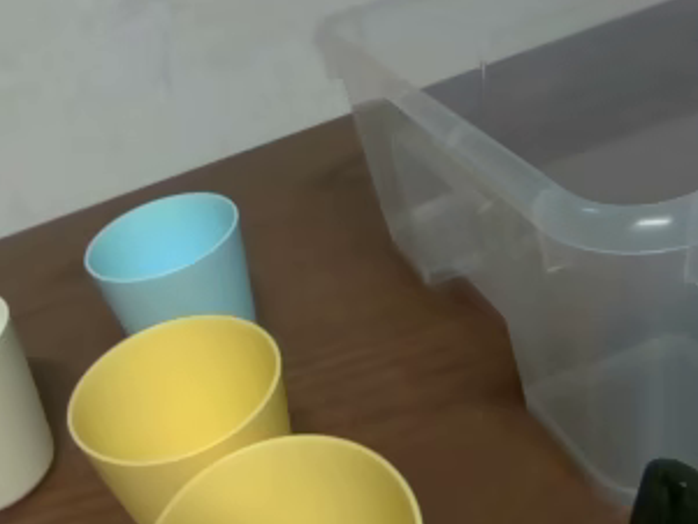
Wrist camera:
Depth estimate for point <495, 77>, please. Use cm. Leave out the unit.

44.3

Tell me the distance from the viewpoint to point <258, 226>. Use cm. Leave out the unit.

51.6

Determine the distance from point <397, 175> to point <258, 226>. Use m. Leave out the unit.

0.158

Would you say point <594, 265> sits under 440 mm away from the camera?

Yes

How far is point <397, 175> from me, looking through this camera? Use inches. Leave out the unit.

15.1

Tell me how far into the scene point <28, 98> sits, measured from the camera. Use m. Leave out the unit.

0.545

